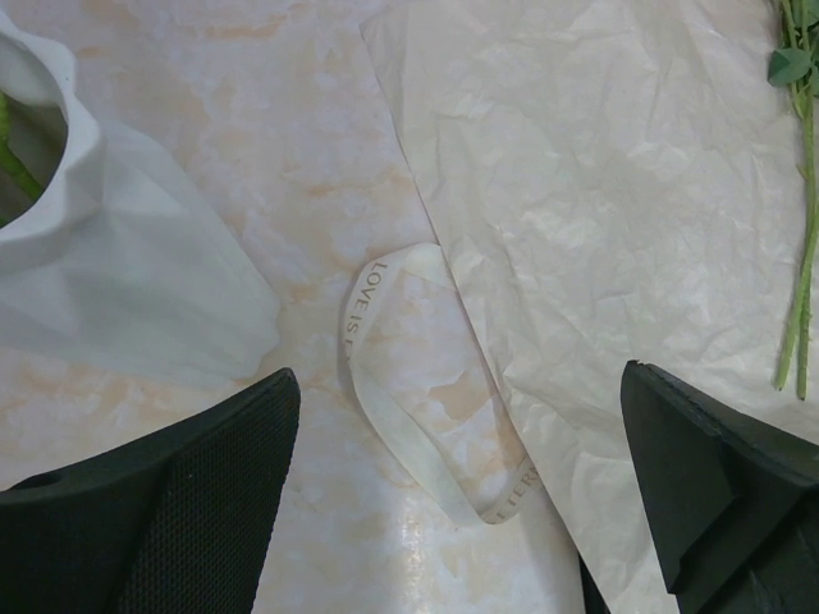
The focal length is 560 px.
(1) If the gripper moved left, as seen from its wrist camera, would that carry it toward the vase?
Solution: Yes.
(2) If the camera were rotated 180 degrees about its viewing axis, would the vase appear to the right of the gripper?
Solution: Yes.
